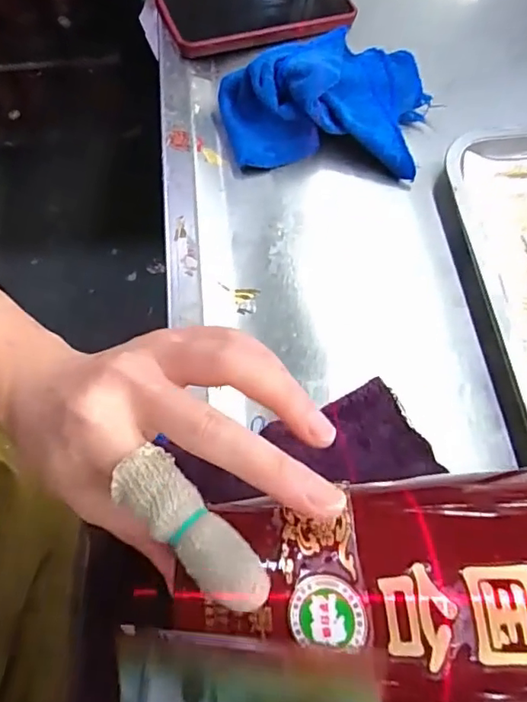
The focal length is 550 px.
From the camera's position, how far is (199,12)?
20.12 inches

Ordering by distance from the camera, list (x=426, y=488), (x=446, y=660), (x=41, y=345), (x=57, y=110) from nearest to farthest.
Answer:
(x=446, y=660), (x=426, y=488), (x=41, y=345), (x=57, y=110)

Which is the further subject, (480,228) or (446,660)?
(480,228)

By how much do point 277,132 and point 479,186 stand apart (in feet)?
0.50

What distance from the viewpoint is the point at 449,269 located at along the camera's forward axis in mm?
393

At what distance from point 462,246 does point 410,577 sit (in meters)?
0.26

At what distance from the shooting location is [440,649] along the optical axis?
19.2 centimetres

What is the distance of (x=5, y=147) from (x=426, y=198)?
1.04 m

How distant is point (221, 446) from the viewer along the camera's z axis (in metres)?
0.21

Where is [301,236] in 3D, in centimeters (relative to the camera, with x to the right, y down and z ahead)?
(2.6, -8.3, 38.4)

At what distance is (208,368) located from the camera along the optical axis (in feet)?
0.74

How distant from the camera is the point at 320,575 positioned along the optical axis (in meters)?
0.20

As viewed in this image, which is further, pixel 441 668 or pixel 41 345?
pixel 41 345

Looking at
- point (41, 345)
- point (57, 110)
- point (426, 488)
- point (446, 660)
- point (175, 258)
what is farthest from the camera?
point (57, 110)

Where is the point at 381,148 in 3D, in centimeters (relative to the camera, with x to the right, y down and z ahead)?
(8.7, -15.3, 39.9)

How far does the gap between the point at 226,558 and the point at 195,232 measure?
9.16 inches

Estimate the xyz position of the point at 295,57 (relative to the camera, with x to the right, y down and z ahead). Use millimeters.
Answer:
(23, -211, 370)

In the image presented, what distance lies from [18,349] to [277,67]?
10.56 inches

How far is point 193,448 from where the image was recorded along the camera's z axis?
21.3 centimetres

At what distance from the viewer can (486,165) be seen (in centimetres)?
41.2

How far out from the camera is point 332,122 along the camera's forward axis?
39.3 cm

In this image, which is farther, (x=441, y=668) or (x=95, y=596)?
(x=95, y=596)

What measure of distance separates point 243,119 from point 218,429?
0.959 feet
